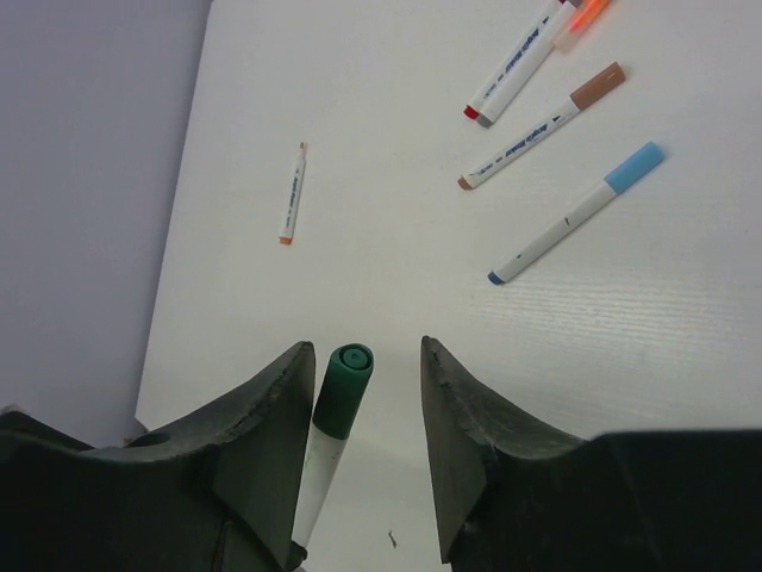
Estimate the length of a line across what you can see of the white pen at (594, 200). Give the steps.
True size ≈ 12.1 cm
Edge pixels: (492, 282), (659, 148)
Size in the image = √((659 - 492)² + (282 - 148)²) = 214 px
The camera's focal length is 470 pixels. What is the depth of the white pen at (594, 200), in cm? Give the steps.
Distance = focal length · true size / size in the image = 470 · 12.1 / 214 = 26.6 cm
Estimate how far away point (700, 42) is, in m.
0.249
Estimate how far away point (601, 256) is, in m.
0.269
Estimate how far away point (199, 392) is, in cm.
60.1
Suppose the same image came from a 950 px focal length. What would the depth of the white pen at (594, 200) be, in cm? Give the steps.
Distance = focal length · true size / size in the image = 950 · 12.1 / 214 = 53.7 cm
